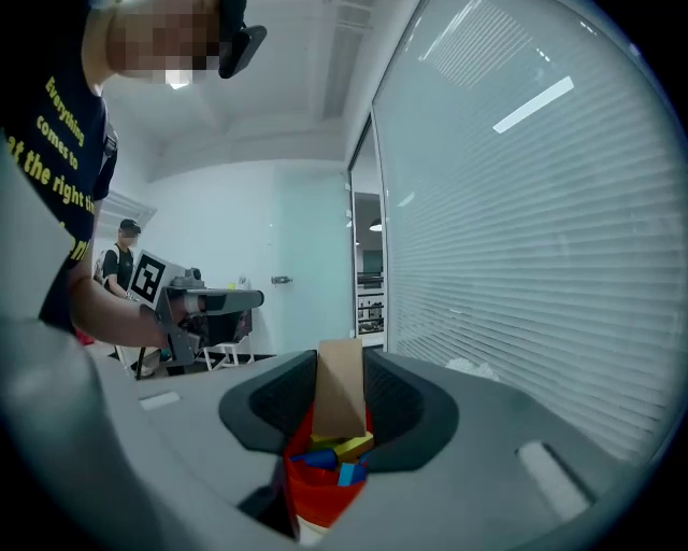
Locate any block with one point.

340,393

